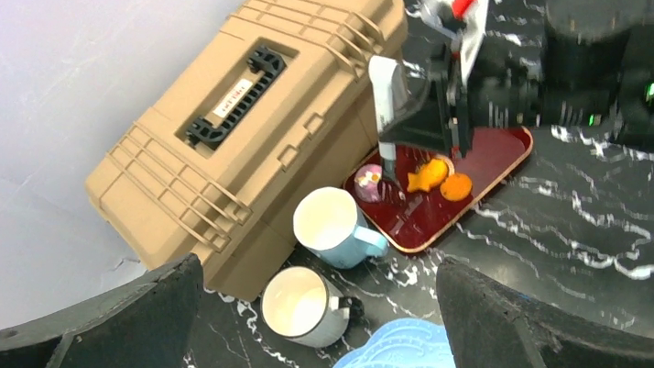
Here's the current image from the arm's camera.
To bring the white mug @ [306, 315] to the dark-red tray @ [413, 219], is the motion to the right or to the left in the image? right
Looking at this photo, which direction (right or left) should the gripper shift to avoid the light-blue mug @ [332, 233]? left
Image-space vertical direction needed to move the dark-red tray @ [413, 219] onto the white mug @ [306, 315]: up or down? down
